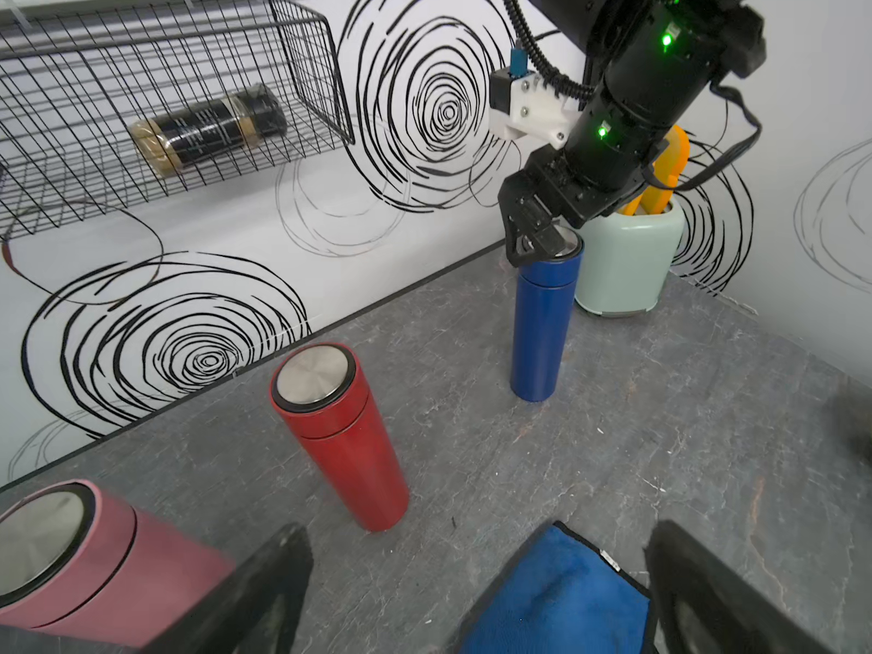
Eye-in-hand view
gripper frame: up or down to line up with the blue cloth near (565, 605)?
It's down.

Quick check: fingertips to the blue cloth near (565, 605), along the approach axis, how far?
I'd say 12.2 centimetres.

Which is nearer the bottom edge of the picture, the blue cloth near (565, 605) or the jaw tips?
The blue cloth near (565, 605) is closer to the bottom edge than the jaw tips.

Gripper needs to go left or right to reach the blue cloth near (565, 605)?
I'm going with right.

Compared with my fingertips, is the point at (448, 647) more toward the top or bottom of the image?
The point at (448, 647) is nearer the bottom of the image than the fingertips.

